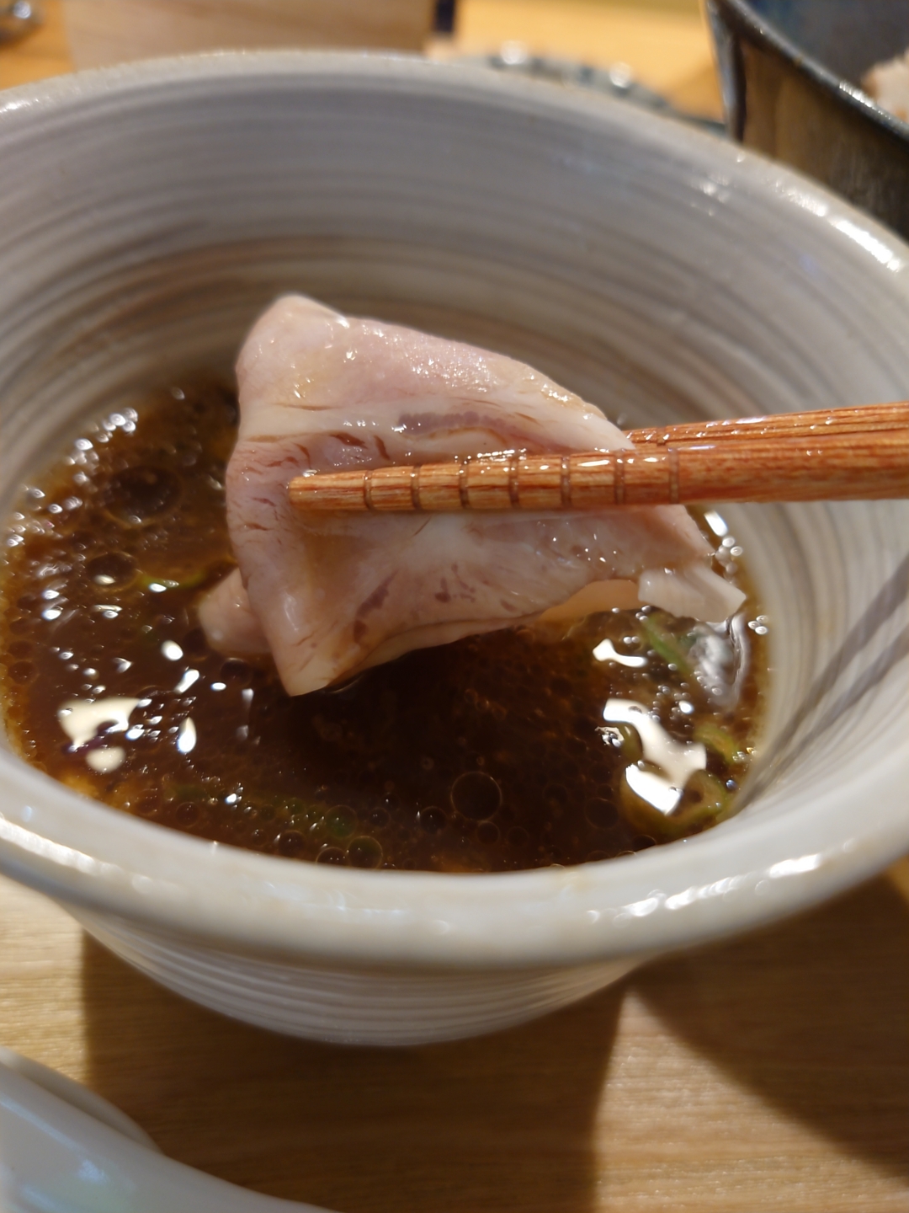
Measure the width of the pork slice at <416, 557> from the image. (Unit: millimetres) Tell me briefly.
roughly 37 mm
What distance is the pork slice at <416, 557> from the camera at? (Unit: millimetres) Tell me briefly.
133 mm from the camera.
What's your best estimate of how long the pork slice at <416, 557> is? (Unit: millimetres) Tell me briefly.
Somewhere around 60 mm.
